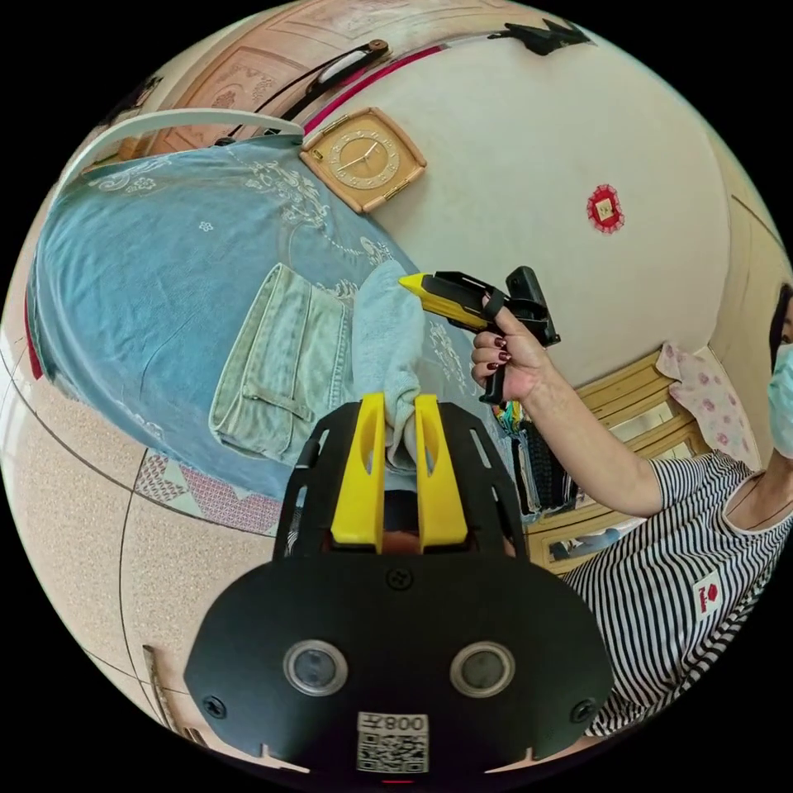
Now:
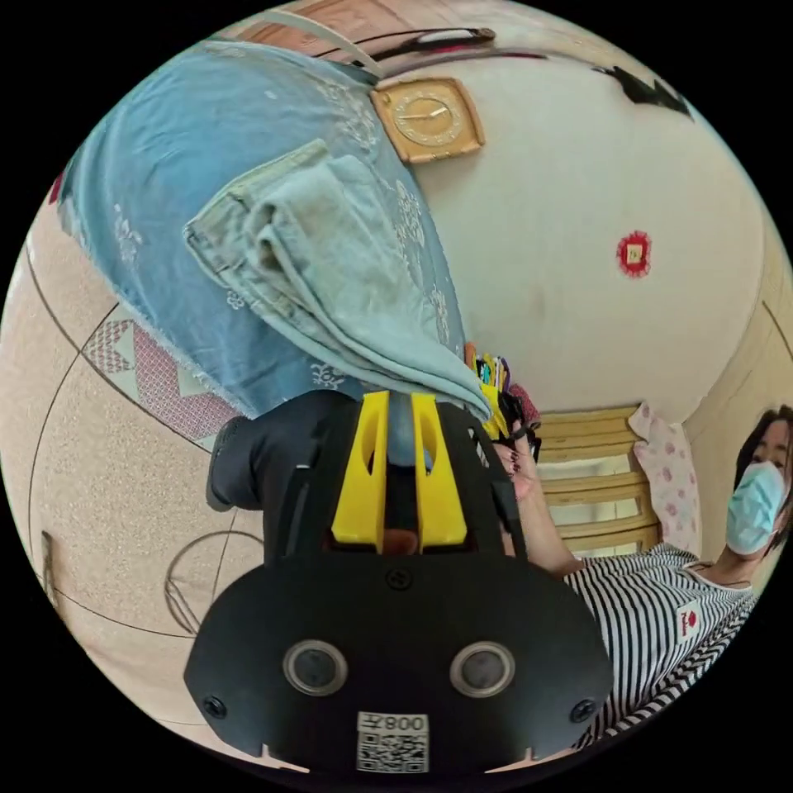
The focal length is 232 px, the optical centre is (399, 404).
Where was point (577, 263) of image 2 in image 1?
[554, 241]
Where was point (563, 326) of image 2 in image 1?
[563, 305]
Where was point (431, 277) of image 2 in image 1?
[425, 316]
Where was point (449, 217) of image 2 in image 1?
[421, 247]
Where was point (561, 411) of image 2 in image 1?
[590, 381]
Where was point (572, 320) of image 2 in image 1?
[569, 295]
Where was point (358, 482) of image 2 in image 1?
moved
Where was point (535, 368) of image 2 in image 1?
[551, 352]
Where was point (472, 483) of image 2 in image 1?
on the gripper
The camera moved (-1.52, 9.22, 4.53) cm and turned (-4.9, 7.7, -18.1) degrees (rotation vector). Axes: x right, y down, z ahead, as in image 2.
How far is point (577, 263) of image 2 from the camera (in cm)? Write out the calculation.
In image 1: (554, 241)
Lens distortion: too large to triangulate
Depth by eye ≈ 82.8 cm
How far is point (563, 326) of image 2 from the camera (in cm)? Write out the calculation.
In image 1: (563, 305)
Lens distortion: too large to triangulate
Depth by eye ≈ 115.5 cm
